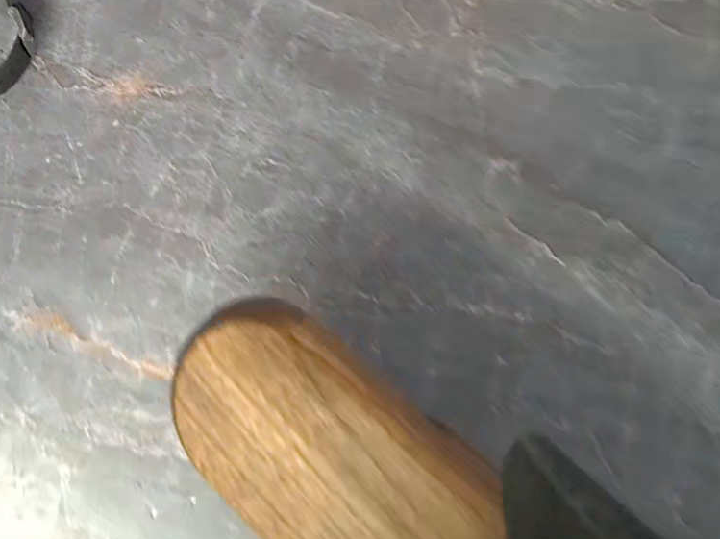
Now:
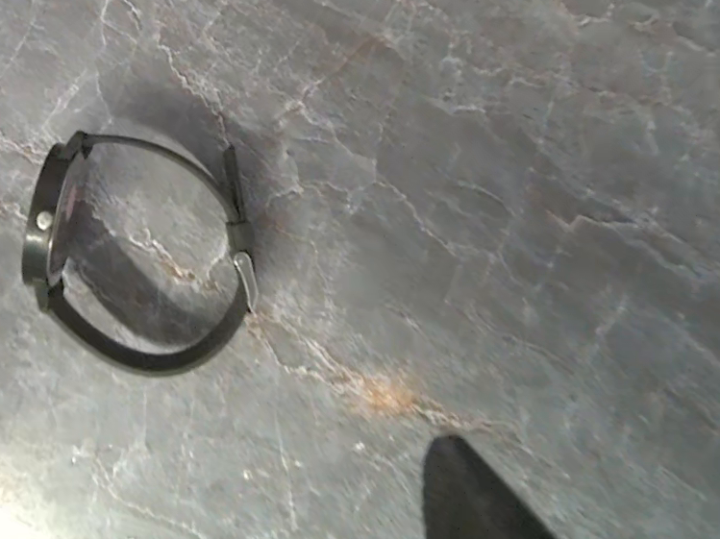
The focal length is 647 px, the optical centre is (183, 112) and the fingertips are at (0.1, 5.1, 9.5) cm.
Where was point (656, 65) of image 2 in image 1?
out of view
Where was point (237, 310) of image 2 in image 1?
[21, 51]
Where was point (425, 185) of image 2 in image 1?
out of view
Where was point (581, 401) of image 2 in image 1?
[247, 57]
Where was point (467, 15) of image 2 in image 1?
out of view
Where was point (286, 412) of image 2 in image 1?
[68, 115]
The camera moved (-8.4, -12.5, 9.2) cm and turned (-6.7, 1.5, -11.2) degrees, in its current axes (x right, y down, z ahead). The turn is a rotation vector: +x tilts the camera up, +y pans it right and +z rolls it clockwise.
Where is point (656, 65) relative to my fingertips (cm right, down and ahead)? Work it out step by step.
Match in image 1: out of view, so can't triangulate
Depth ≈ 19.3 cm
Right of the camera = (x − centre x) × depth ÷ focal length = (656 − 183) × 19.3 ÷ 647 = 14.1 cm
Down from the camera = (y − centre y) × depth ÷ focal length = (65 − 112) × 19.3 ÷ 647 = -1.4 cm
From the fingertips = (right, down, depth) − fingertips = (14.1, -1.4, 19.3) − (0.1, 5.1, 9.5) = (14.0, -6.5, 9.8) cm
Between the fingers? no
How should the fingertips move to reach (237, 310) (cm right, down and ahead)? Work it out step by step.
Match in image 1: (21, 51)
Lens distortion: small
Without the rotation = (21, 51) rotated by (6.7, -1.5, 11.2) degrees = (22, -60)
Disparity in y = -60 − 310 = -370 px
Pixels from centre = -60 − 112 = -172 px
Depth = (focal length × move down − pixels from centre × move ahead) ÷ disparity = (647 × (-12.5) − (-172) × 9.2) ÷ (-370) = (-8087.5 − (-1582.4)) ÷ (-370) = -6505.1 ÷ (-370) = 17.6 cm
Right of the camera ≈ 1.5 cm
Down from the camera ≈ 5.0 cm
From the fingertips = (right, down, depth) − fingertips = (1.5, 5.0, 17.6) − (0.1, 5.1, 9.5) = (1.4, -0.1, 8.1) cm
Between the fingers? no
